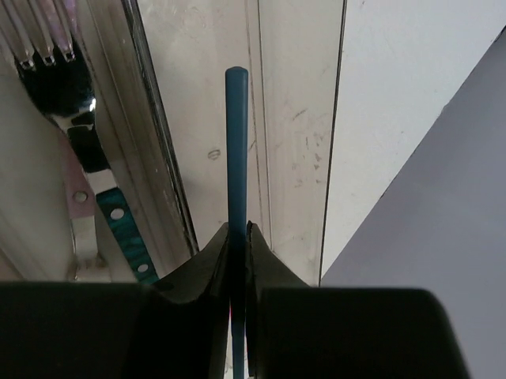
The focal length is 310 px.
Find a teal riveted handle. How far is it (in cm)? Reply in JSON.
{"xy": [113, 204], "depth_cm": 14.8}
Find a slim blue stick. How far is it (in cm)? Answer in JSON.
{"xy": [236, 75], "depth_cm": 8.4}
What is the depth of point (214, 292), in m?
0.074
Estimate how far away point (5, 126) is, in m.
0.125
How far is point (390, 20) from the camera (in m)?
0.210
